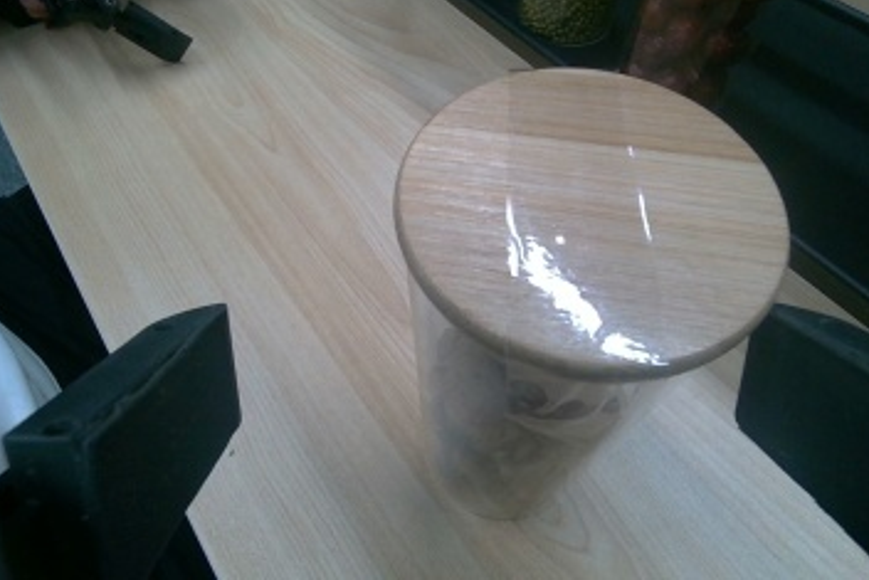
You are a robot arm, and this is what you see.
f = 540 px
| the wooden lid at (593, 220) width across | 0.070 m. |
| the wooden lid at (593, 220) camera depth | 0.098 m. |
